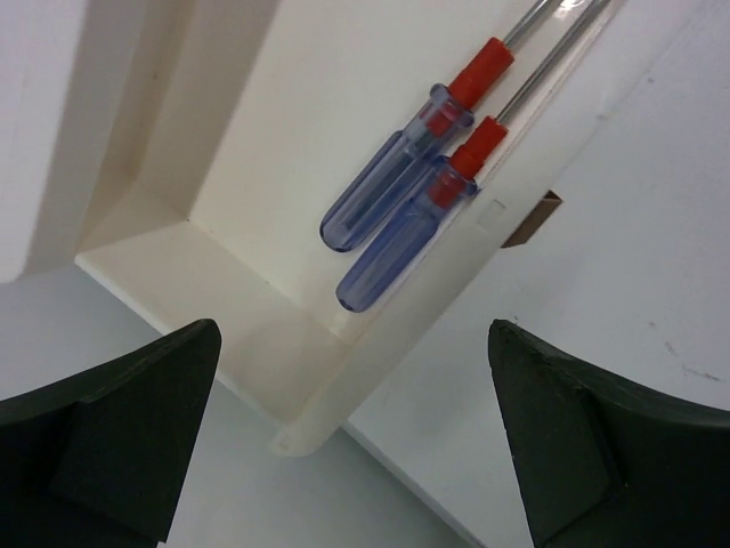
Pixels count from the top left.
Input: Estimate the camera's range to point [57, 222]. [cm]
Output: 16.2
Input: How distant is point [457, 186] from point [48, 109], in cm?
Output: 13.7
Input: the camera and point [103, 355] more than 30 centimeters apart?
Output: Yes
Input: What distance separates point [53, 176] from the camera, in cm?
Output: 14.8
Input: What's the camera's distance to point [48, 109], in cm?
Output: 13.5
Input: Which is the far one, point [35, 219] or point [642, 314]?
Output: point [642, 314]
